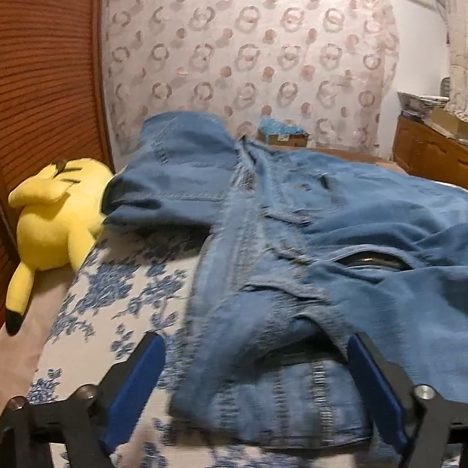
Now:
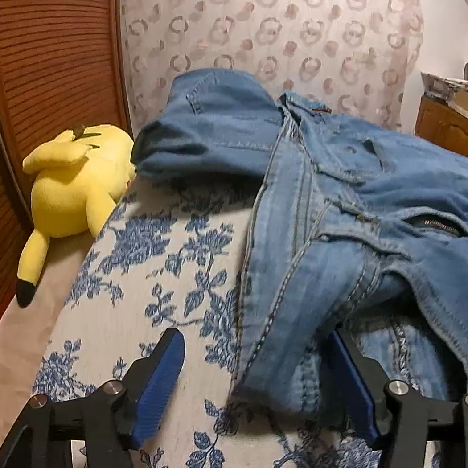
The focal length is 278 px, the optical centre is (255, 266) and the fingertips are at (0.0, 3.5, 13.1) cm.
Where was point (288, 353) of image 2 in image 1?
[205, 385]
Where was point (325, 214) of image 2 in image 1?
[258, 262]
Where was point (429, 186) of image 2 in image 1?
[377, 220]
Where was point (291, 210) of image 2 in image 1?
[232, 258]
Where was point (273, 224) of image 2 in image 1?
[215, 272]
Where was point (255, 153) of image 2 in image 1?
[205, 204]
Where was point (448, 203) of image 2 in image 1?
[395, 235]
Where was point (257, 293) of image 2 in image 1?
[195, 334]
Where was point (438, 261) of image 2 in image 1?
[361, 301]
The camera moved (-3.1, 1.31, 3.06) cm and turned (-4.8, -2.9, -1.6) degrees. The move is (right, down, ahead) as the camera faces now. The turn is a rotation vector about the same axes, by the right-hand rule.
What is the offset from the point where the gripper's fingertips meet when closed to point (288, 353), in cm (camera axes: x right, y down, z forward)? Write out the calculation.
Same point in image 1: (205, 385)
Lens distortion: too large to triangulate
Depth by eye ≈ 10.0 cm
Right of the camera ≈ 1.2 cm
Down from the camera ≈ 3.3 cm
Offset = (right, down, depth) - fingertips = (1.2, 3.3, 10.0) - (0.0, 3.5, 13.1) = (1.2, -0.2, -3.1) cm
Is that point where the fingertips would close? maybe
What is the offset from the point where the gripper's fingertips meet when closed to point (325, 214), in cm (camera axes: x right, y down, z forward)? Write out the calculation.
Same point in image 1: (258, 262)
Lens distortion: small
Without the rotation = (258, 262) rotated by (4.8, 2.9, 1.6) degrees = (273, 239)
Parallax in x = 273 - 325 = -52 px
Pixels from centre = 273 - 255 = 18 px
Depth = (focal length * move right - pixels from centre * move ahead) / parallax = (278 * (-3.1) - 18 * 3.06) / (-52) = (-861.8 - 55.08) / (-52) = -916.88 / (-52) = 17.6 cm
Right of the camera ≈ 4.6 cm
Down from the camera ≈ -3.5 cm
Offset = (right, down, depth) - fingertips = (4.6, -3.5, 17.6) - (0.0, 3.5, 13.1) = (4.6, -7.0, 4.5) cm
Is that point where the fingertips would close? no
